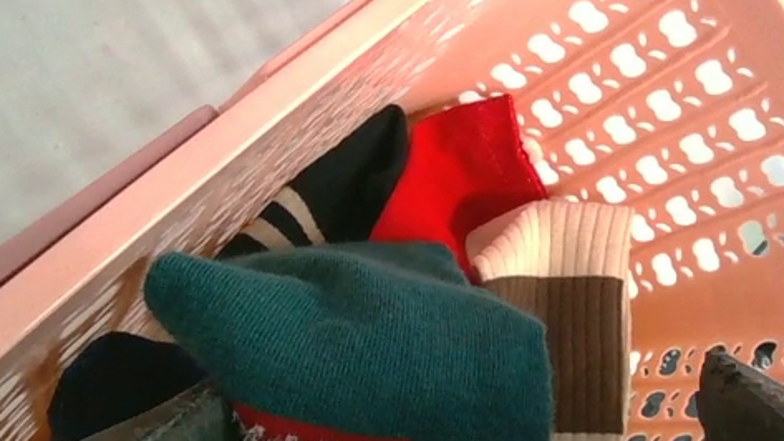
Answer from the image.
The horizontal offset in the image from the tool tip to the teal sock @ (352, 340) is 0.020 metres to the left.
